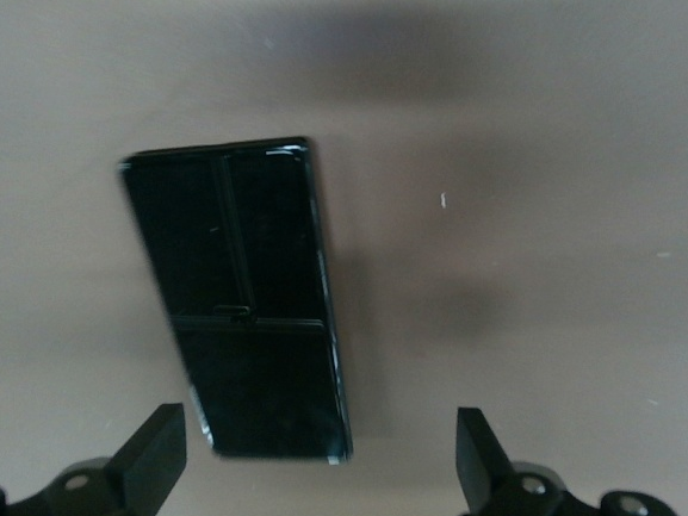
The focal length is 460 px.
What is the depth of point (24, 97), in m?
0.169
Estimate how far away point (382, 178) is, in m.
0.175
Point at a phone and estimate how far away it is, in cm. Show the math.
Location: (240, 303)
Opposite edges: (167, 316), (331, 294)
Size in pixels = √((331 − 167)² + (316 − 294)²) = 165 px
Real size ≈ 7.2 cm
Depth = focal length × real size / size in pixels = 460 × 7.2 / 165 = 20.1 cm
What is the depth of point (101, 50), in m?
0.160
